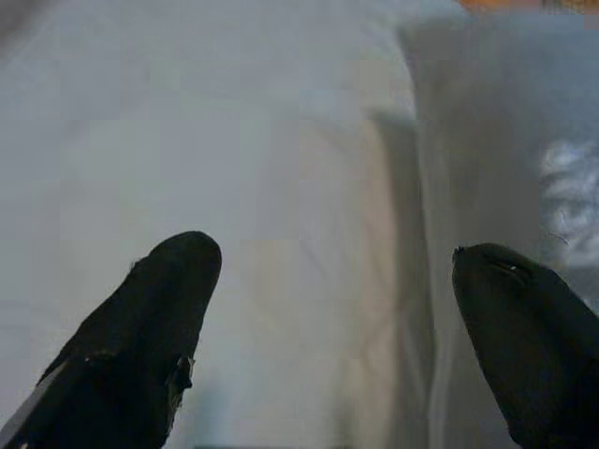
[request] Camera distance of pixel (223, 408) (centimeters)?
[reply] 21.8 cm
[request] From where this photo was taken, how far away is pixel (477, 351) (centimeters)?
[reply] 9.0 cm
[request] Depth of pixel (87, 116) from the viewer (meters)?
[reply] 0.378 m
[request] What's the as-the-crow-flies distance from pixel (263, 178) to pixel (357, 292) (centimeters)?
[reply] 13.7 cm
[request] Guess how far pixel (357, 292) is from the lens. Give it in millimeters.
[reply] 283 mm
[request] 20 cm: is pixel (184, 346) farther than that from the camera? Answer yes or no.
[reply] No
